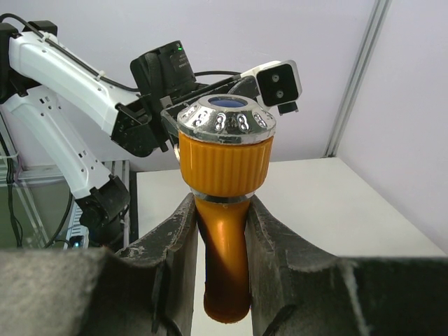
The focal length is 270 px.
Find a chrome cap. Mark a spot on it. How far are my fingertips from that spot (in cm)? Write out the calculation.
Where the fingertips would meet: at (222, 198), depth ≈ 14.9 cm
Chrome cap: at (231, 119), depth ≈ 9.9 cm
Ahead = object depth - fingertip depth = 9.9 - 14.9 = -5.0 cm
Right of the fingertips ≈ 0.4 cm
Down from the fingertips ≈ -3.4 cm
Distance = sqrt(ahead^2 + right^2 + down^2) = sqrt((-5.0)^2 + 0.4^2 + (-3.4)^2) = 6.1 cm
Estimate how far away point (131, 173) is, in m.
0.80
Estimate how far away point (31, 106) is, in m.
0.43
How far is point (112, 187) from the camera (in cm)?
52.1
